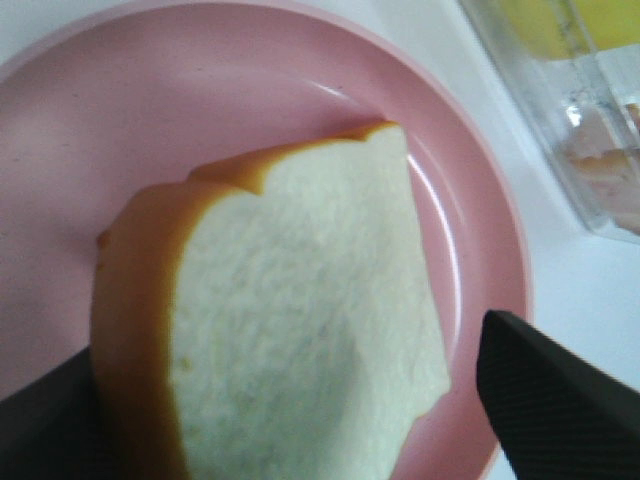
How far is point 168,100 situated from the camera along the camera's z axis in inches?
6.61

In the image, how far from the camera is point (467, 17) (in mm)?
222

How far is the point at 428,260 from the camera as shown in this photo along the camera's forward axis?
20.7 centimetres

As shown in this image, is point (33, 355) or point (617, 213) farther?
point (617, 213)

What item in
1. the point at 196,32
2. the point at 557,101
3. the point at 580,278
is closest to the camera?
the point at 196,32

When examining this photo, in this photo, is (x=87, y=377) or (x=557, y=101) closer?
(x=87, y=377)

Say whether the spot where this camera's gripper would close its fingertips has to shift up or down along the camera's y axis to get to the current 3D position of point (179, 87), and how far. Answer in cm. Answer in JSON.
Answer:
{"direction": "up", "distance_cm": 7.6}

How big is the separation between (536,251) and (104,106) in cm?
20.0

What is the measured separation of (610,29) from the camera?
0.172 m

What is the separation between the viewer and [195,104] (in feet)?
0.564

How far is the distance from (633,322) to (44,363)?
277 millimetres

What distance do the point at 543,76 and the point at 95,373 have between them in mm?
205

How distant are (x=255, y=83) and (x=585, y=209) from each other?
17.6cm

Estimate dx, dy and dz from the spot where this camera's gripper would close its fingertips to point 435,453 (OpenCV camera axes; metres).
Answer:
(0.048, 0.064, 0.082)

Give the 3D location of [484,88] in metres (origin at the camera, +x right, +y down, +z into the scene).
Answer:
(0.076, -0.060, 0.228)

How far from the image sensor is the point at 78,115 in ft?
0.509

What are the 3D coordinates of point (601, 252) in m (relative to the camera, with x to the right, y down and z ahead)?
(0.146, 0.018, 0.257)

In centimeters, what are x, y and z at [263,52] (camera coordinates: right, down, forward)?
(-1.9, -5.7, 17.0)

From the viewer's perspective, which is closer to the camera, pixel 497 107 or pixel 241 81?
pixel 241 81

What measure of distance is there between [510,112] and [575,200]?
5.7 cm

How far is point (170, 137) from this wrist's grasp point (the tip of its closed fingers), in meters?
0.093

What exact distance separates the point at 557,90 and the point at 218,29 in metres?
0.145

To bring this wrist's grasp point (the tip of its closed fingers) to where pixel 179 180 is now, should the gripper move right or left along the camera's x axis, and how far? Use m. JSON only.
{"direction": "left", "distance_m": 0.049}

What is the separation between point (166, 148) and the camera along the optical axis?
171 millimetres

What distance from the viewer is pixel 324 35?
0.167 m

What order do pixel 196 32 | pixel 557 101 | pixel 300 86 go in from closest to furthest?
1. pixel 196 32
2. pixel 300 86
3. pixel 557 101

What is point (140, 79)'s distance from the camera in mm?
161
